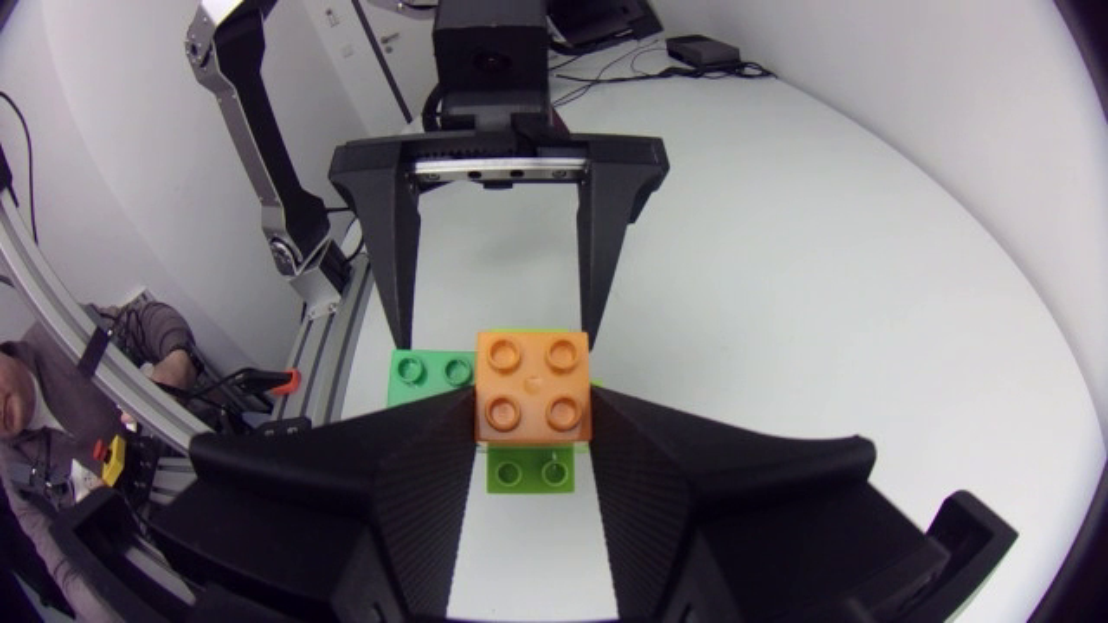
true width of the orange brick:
3.3 cm
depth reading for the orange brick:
10.9 cm
